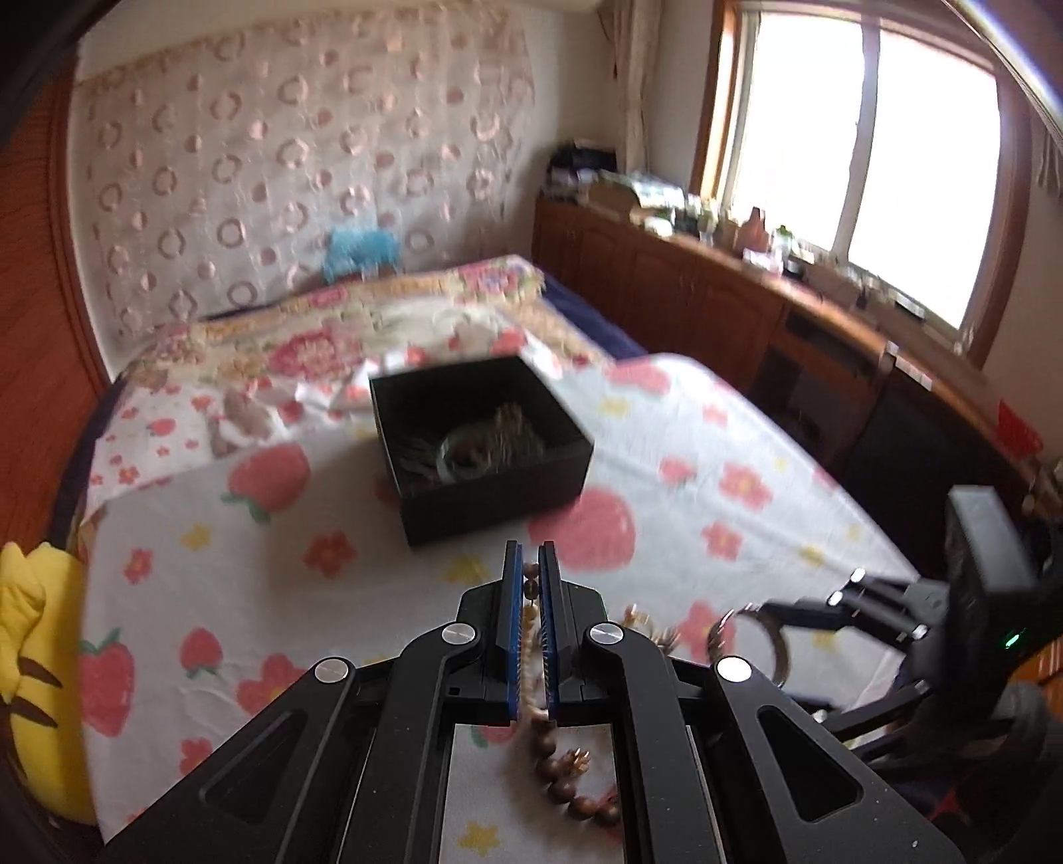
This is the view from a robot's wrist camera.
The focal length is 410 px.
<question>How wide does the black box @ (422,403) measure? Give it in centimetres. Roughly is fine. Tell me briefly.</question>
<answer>The width of the black box @ (422,403) is 14 cm.</answer>
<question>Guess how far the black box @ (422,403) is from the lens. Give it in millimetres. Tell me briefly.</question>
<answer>In camera coordinates, the black box @ (422,403) has a depth of 321 mm.</answer>
